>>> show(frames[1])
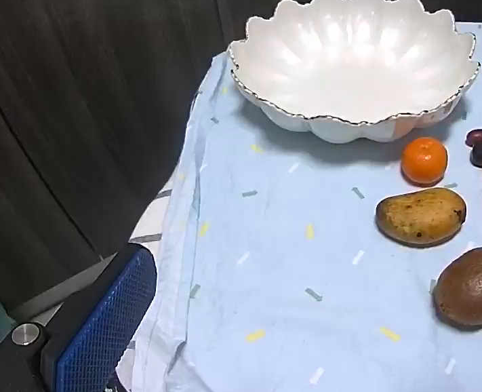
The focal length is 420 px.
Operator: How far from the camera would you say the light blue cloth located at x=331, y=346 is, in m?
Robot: 0.290
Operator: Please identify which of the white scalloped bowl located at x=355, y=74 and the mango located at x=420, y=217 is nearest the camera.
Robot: mango
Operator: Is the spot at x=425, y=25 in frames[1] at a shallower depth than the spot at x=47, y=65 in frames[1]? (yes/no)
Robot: Yes
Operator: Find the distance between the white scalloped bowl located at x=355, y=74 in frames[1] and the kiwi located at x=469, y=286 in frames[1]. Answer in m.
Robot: 0.325
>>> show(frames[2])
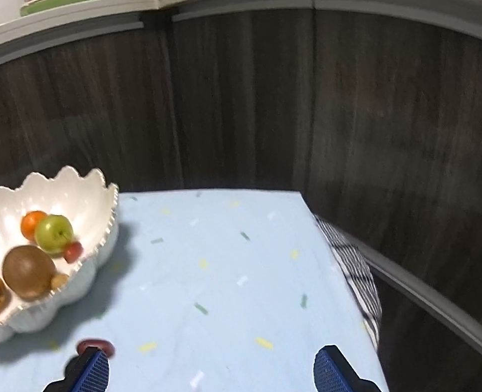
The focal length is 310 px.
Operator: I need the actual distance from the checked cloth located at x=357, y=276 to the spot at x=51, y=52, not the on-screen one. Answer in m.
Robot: 0.616
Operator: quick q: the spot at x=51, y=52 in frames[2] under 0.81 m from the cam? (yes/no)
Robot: Yes
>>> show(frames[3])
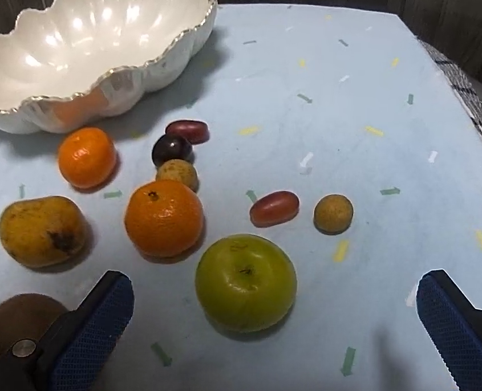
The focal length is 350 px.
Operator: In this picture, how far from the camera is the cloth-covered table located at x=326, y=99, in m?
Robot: 0.284
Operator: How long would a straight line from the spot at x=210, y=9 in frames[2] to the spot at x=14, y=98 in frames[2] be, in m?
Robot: 0.384
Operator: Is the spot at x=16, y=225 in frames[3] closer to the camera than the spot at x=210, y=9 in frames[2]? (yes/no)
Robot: Yes
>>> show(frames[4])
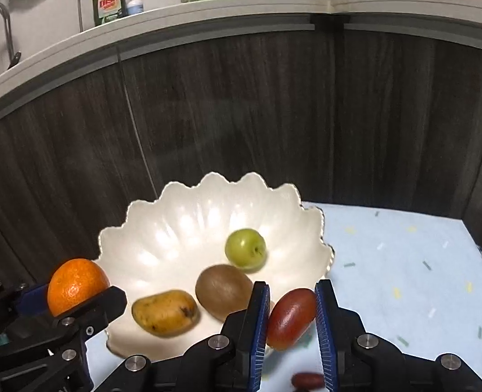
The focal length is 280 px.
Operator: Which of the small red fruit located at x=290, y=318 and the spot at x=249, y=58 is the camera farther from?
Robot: spot at x=249, y=58
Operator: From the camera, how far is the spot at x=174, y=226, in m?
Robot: 0.388
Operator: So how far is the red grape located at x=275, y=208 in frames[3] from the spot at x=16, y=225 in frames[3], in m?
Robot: 0.166
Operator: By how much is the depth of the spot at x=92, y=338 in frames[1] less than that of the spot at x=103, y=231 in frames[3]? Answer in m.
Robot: 0.140
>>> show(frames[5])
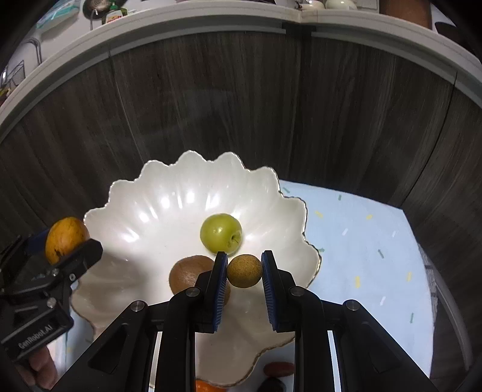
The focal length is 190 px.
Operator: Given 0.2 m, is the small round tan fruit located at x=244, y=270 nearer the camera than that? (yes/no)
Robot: Yes
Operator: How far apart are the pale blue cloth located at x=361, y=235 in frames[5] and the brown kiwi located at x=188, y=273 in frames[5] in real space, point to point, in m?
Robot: 0.239
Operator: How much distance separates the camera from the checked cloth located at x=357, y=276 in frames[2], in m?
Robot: 0.298
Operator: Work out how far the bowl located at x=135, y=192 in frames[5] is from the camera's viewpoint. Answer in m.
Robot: 0.240
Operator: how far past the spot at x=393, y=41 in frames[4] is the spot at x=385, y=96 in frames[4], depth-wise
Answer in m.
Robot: 0.070
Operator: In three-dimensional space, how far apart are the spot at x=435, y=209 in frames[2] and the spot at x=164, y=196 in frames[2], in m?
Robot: 0.362
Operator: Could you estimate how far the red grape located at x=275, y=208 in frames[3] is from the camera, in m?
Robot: 0.207
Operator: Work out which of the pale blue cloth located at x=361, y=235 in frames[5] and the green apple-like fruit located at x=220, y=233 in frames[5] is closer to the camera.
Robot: green apple-like fruit
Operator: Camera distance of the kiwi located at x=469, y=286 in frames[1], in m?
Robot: 0.250
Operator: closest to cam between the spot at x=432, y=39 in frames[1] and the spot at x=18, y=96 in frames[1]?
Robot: spot at x=432, y=39 in frames[1]
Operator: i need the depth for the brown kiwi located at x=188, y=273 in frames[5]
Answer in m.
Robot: 0.157
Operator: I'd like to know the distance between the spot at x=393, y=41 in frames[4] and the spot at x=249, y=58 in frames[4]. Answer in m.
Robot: 0.270
